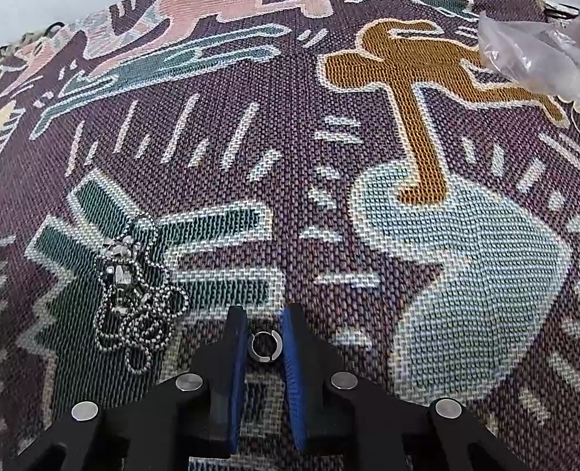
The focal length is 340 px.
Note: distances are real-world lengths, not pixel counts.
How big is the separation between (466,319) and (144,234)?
15.0 centimetres

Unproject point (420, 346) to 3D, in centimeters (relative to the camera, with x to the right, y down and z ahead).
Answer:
(5.0, 4.2, 11.8)

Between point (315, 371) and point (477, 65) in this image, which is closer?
point (315, 371)

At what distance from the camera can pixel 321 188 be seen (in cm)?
15.9

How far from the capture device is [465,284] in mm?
127

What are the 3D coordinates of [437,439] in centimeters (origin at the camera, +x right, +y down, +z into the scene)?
(3.3, 4.5, 6.1)

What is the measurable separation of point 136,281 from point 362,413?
11.0cm

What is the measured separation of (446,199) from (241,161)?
0.342ft

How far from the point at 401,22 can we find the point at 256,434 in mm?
297

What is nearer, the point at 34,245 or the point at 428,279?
the point at 428,279

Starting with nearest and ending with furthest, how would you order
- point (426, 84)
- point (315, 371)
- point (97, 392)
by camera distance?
point (315, 371) < point (97, 392) < point (426, 84)

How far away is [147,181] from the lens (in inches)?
6.89

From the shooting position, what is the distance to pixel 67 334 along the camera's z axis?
0.133 m

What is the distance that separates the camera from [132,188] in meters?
0.174

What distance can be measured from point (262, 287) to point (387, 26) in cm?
22.9

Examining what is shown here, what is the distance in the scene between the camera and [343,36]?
0.736 ft

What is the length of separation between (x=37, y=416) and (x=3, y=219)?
0.486ft

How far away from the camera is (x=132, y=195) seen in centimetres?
17.2

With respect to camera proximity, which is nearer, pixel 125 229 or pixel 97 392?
pixel 97 392

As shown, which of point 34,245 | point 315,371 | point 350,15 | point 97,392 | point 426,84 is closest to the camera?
point 315,371

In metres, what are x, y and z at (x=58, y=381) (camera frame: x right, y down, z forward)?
(-0.106, 0.070, 0.121)

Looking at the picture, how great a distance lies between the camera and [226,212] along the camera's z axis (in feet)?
0.518

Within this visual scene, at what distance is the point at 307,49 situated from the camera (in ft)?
0.724
